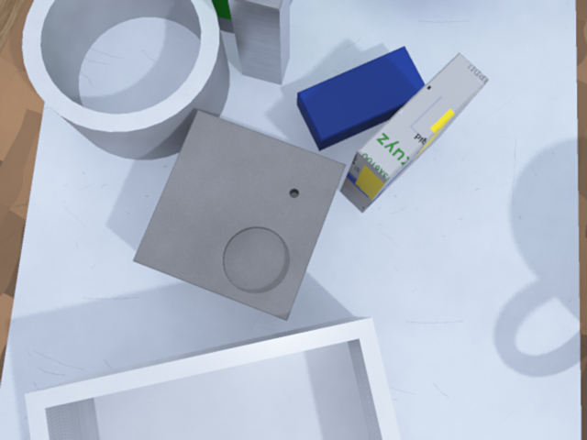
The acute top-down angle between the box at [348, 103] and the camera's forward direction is 62°.
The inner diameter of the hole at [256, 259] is 30 millimetres.
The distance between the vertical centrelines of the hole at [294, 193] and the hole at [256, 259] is 35 millimetres.
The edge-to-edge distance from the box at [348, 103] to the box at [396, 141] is 4 millimetres.
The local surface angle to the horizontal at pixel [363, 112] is 0°.
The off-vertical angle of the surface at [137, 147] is 0°.
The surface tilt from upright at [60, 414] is 0°.
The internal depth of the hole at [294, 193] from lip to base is 8 millimetres.
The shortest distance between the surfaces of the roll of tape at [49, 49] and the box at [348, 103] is 39 millimetres.
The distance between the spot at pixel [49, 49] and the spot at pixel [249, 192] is 124 millimetres.
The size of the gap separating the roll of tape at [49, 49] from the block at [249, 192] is 4 millimetres.
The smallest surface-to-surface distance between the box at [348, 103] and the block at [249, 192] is 15 millimetres.
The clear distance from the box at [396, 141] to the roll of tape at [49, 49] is 78 millimetres.
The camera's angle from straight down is 9°.
